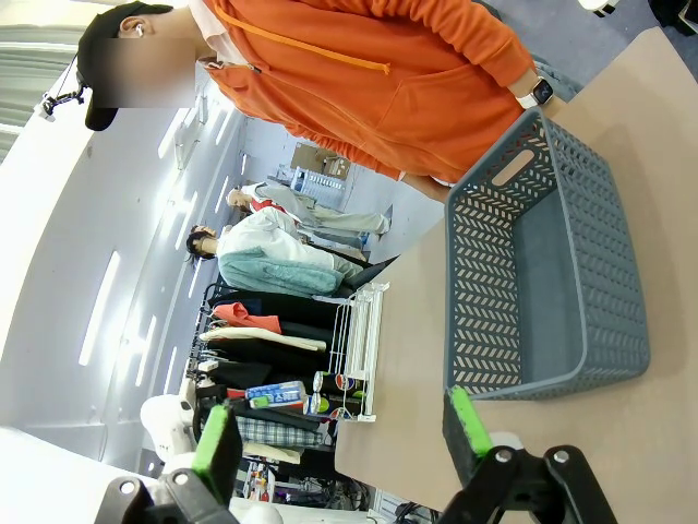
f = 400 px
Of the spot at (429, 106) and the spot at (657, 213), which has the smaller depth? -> spot at (657, 213)
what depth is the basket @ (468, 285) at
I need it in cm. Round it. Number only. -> 47
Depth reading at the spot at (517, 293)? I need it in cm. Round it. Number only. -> 50
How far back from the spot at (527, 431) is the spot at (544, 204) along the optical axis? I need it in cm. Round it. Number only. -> 7
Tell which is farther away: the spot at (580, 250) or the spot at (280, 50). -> spot at (280, 50)
